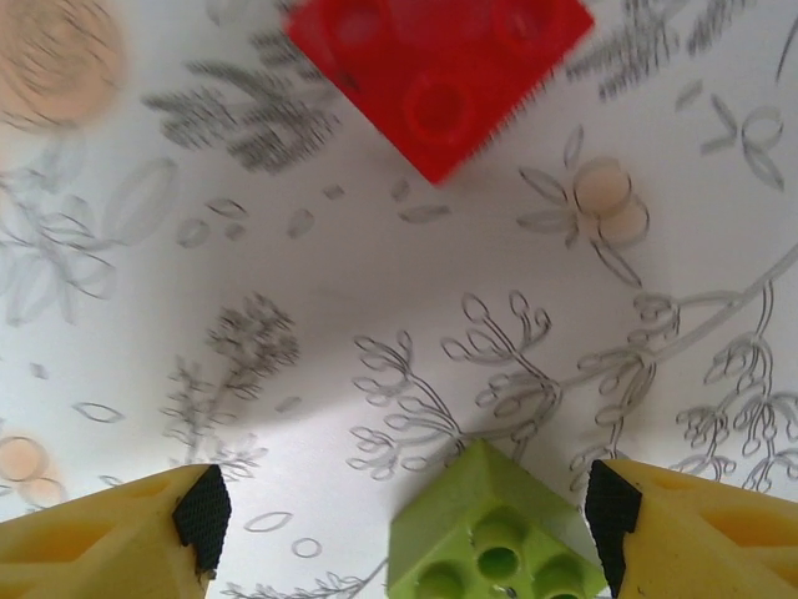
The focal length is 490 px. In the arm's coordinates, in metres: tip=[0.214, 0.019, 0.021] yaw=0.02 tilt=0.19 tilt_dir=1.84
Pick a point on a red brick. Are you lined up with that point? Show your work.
Red brick: pixel (437, 64)
Where the gripper would land: (410, 445)
Error right in the image ~ 0.004 m
Error up in the image ~ 0.073 m
Image right, in the arm's axes = (cos(yaw), sin(yaw)) = (cos(0.02), sin(0.02)) = (1.000, 0.020)
Image up, in the arm's axes = (-sin(yaw), cos(yaw)) = (-0.020, 1.000)
Move = error right * image right + error up * image up = 0.004 * (1.000, 0.020) + 0.073 * (-0.020, 1.000) = (0.003, 0.073) m
Target = tip + move = (0.214, 0.019) + (0.003, 0.073) = (0.217, 0.092) m
Distance to move = sqrt(0.003**2 + 0.073**2) = 0.073 m
Lined up (within 0.02 m)? 0.073 >= 0.02, so no
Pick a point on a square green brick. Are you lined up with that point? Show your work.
Square green brick: pixel (493, 543)
Where the gripper would land: (410, 445)
Error right in the image ~ 0.015 m
Error up in the image ~ -0.007 m
Image right, in the arm's axes = (cos(yaw), sin(yaw)) = (cos(0.02), sin(0.02)) = (1.000, 0.020)
Image up, in the arm's axes = (-sin(yaw), cos(yaw)) = (-0.020, 1.000)
Move = error right * image right + error up * image up = 0.015 * (1.000, 0.020) + (-0.007) * (-0.020, 1.000) = (0.015, -0.007) m
Target = tip + move = (0.214, 0.019) + (0.015, -0.007) = (0.229, 0.012) m
Distance to move = sqrt(0.015**2 + (-0.007)**2) = 0.017 m
Lined up (within 0.02 m)? 0.017 < 0.02, so yes
